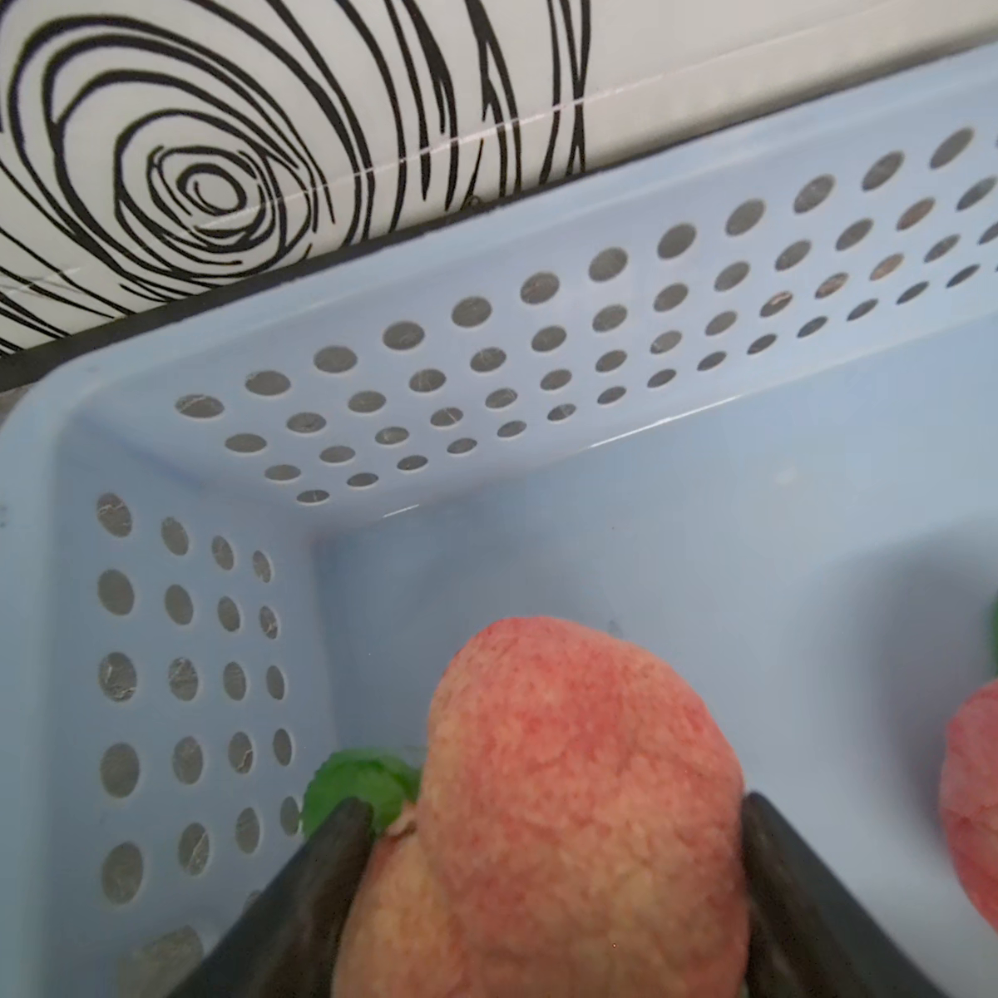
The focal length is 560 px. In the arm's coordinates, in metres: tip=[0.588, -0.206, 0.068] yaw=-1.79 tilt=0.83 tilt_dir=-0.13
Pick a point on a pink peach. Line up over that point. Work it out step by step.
Pink peach: pixel (566, 708)
Going straight down, the gripper lands at: (547, 819)
Gap right in the picture ≈ 0.005 m
Gap up in the picture ≈ 0.016 m
Picture right, in the arm's axes = (cos(yaw), sin(yaw)) = (cos(-1.79), sin(-1.79)) = (-0.217, -0.976)
Picture up, in the arm's axes = (-sin(yaw), cos(yaw)) = (0.976, -0.217)
Move = gap right × picture right + gap up × picture up = 0.005 × (-0.217, -0.976) + 0.016 × (0.976, -0.217) = (0.015, -0.008) m
New position = tip + move = (0.588, -0.206) + (0.015, -0.008) = (0.603, -0.214) m
Distance to move = √(0.015² + (-0.008)²) = 0.017 m
Lined up already (within 0.02 m)? 0.017 < 0.02, so yes
